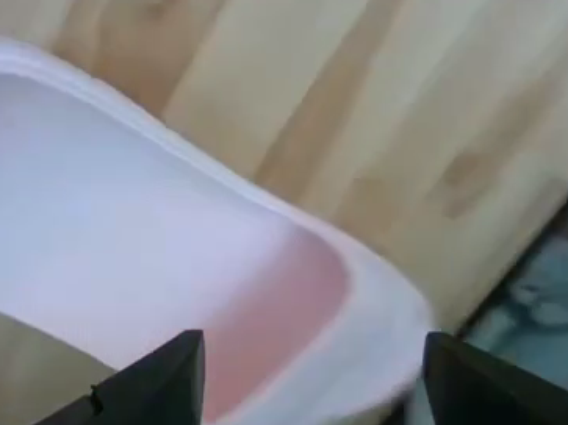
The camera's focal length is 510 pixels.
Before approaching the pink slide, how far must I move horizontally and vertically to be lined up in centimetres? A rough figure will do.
left by 10; up by 2
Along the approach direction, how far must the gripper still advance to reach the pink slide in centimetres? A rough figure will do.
9
